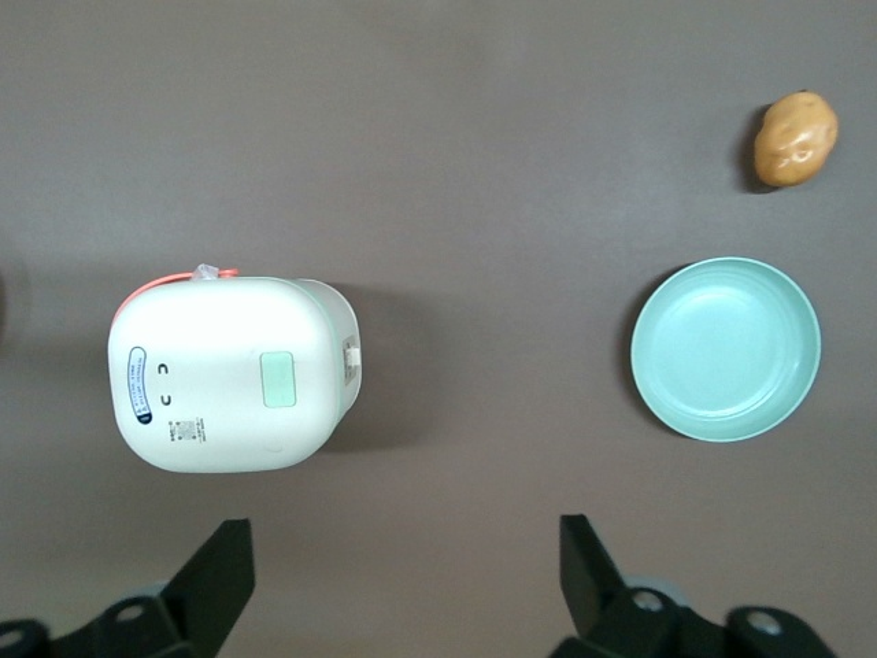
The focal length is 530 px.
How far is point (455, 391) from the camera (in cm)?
60.1
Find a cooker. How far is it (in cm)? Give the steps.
Position in the image: (226, 373)
Endpoints: (235, 277), (235, 472)
Apparent size = 472 - 277 = 195 px
True size ≈ 16.0 cm
Distance = focal length * true size / apparent size = 530 * 16.0 / 195 = 43.5 cm
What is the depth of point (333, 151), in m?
0.580
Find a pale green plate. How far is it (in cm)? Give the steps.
Position in the image: (725, 348)
Endpoints: (631, 349), (821, 349)
Apparent size = 821 - 631 = 190 px
True size ≈ 19.9 cm
Distance = focal length * true size / apparent size = 530 * 19.9 / 190 = 55.5 cm
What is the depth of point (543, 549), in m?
0.616
